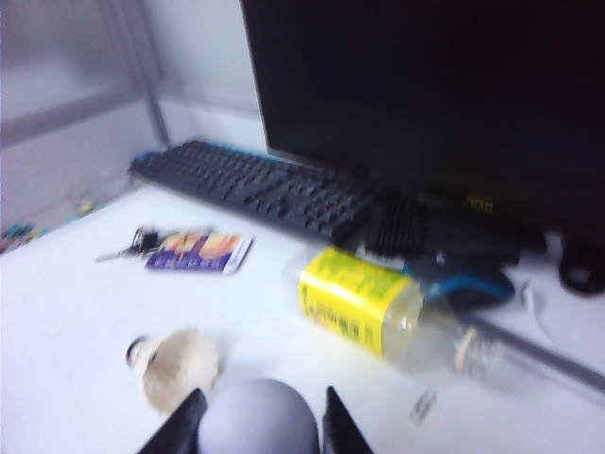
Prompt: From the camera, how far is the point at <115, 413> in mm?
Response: 335 millimeters.

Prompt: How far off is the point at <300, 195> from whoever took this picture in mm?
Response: 539 millimeters.

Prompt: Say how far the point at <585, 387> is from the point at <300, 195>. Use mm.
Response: 349 millimeters.

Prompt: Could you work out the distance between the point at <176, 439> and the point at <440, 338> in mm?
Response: 260 millimeters.

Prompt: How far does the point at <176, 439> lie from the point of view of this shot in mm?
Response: 78 millimeters.

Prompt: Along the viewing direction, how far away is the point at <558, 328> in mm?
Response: 346 millimeters.

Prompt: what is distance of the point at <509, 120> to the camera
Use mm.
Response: 302 millimeters.

